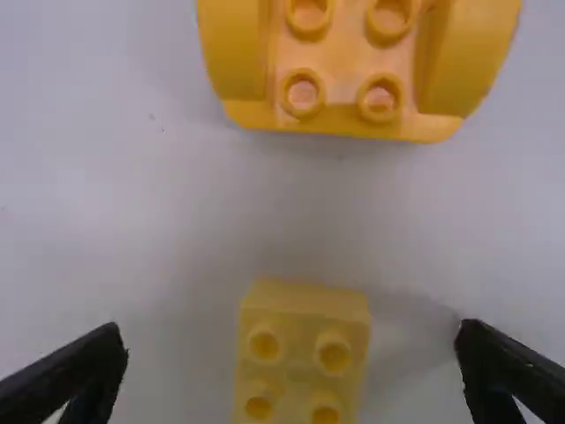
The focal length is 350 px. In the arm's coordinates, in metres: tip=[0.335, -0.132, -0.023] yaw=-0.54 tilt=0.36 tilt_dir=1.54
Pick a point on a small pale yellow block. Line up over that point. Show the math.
Small pale yellow block: pixel (300, 354)
Where the gripper would land: (291, 340)
Gap right in the picture ~ 0.004 m
Gap up in the picture ~ 0.003 m
Picture right, in the arm's axes = (cos(yaw), sin(yaw)) = (cos(-0.54), sin(-0.54)) = (0.858, -0.514)
Picture up, in the arm's axes = (-sin(yaw), cos(yaw)) = (0.514, 0.858)
Move = gap right * picture right + gap up * picture up = 0.004 * (0.858, -0.514) + 0.003 * (0.514, 0.858) = (0.005, 0.001) m
Goal = tip + move = (0.335, -0.132) + (0.005, 0.001) = (0.340, -0.131) m
Length of the move = sqrt(0.005**2 + 0.001**2) = 0.005 m
Already lined up (within 0.02 m)? 0.005 < 0.02, so yes
